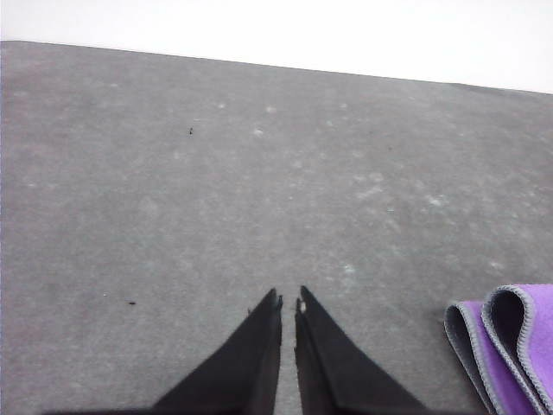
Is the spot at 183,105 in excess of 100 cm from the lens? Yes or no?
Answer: No
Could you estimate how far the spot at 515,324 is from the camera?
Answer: 23.4 cm
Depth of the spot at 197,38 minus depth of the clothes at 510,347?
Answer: 43.2 cm
